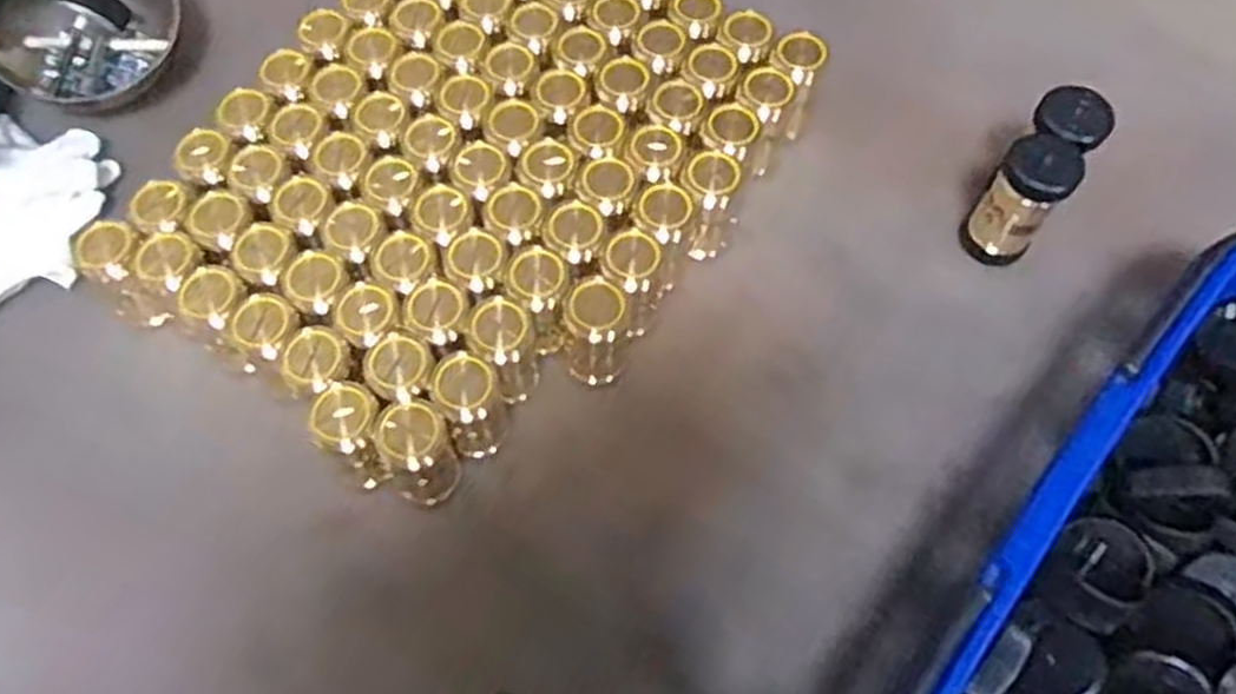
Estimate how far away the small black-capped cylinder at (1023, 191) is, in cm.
48.0
